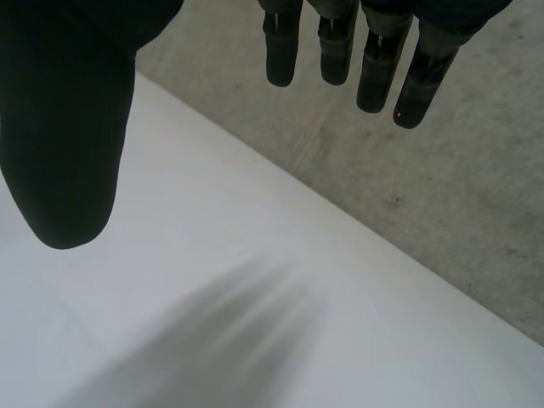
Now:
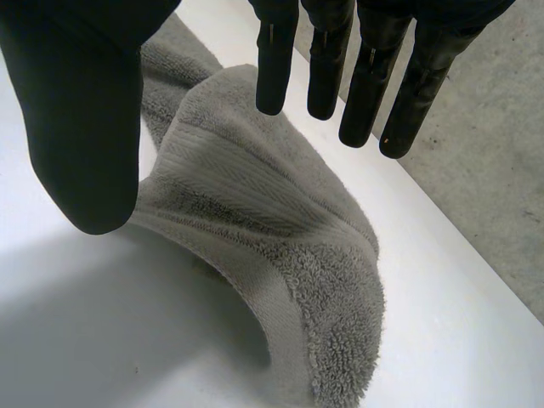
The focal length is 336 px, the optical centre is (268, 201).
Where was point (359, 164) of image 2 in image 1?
[328, 247]
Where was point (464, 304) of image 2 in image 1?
[487, 382]
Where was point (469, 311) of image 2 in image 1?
[496, 390]
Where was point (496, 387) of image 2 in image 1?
out of view
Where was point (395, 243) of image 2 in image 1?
[390, 332]
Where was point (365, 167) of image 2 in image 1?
[335, 249]
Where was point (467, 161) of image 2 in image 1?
[435, 212]
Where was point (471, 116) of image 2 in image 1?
[424, 169]
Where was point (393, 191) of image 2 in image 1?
[371, 265]
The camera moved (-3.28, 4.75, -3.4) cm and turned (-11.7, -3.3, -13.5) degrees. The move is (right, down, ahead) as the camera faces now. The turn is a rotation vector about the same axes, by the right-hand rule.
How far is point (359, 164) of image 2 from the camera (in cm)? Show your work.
Match in image 1: (328, 247)
Lens distortion: small
With the camera's turn undone = (328, 247) rotated by (11.7, 3.3, 13.5) degrees = (343, 194)
Disparity in y = 194 - 164 = 30 px
Pixels from centre = 194 - 201 = -7 px
Depth = (focal length * move down - pixels from centre * move ahead) / disparity = (336 * 4.75 - (-7) * (-3.4)) / 30 = (1596 - 23.8) / 30 = 1572.2 / 30 = 52.4 cm
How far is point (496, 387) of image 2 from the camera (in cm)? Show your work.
Match in image 1: out of view, so can't triangulate
Estimated depth ≈ 36.6 cm
